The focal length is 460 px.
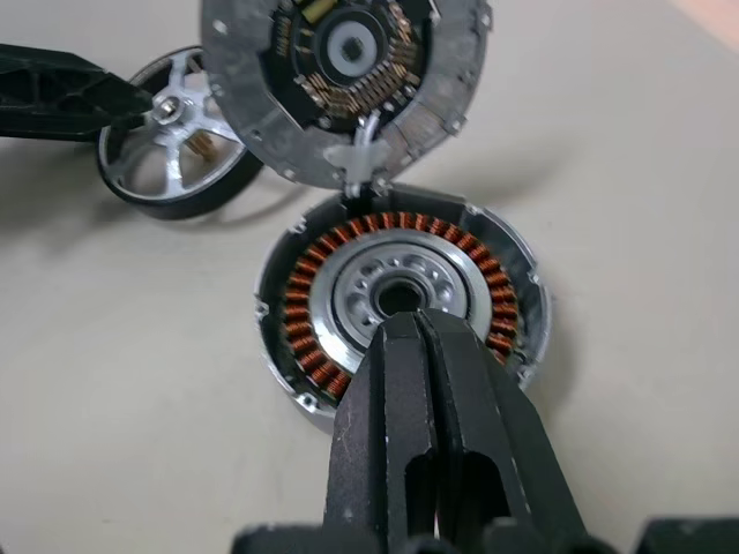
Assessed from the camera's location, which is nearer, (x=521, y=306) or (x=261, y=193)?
(x=521, y=306)

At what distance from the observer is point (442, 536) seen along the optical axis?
2.54 inches

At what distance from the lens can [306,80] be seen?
14.9 centimetres

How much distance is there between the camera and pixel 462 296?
5.96 inches

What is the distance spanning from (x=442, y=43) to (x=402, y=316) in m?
0.11

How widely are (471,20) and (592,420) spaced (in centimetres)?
14.0

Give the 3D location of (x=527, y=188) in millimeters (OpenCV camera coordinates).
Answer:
(75, -40, 208)

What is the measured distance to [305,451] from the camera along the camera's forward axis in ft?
0.49

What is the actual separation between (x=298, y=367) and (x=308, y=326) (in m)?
0.01

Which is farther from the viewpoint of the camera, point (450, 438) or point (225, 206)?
point (225, 206)

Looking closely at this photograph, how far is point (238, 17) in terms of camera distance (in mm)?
132

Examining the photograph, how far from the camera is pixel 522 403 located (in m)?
0.07

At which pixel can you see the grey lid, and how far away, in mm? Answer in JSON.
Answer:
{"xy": [346, 69], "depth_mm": 151}

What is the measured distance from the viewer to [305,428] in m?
0.15

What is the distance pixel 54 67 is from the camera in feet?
0.58

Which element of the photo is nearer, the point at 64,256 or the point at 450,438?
the point at 450,438

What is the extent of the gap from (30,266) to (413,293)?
16.1 centimetres

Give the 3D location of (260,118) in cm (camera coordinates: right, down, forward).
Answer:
(-3.4, -5.2, 14.8)
